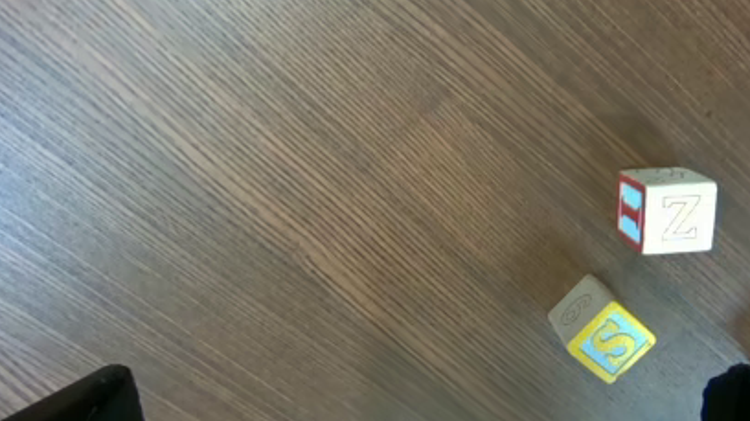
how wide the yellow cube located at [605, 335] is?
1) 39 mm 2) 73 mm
1) 39 mm
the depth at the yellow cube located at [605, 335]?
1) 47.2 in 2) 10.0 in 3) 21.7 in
2) 10.0 in
